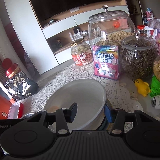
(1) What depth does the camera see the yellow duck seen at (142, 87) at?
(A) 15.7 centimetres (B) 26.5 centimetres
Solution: (B) 26.5 centimetres
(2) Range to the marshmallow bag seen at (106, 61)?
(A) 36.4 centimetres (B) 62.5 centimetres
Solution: (A) 36.4 centimetres
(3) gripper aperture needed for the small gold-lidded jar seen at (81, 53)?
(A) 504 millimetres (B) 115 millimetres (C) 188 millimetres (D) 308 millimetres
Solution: (B) 115 millimetres
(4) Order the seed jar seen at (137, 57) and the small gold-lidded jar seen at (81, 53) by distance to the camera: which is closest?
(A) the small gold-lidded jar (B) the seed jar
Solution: (B) the seed jar
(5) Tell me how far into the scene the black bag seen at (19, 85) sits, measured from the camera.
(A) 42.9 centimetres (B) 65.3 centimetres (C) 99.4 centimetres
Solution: (A) 42.9 centimetres
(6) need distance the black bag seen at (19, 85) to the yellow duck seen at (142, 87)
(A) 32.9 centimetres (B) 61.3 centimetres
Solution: (B) 61.3 centimetres
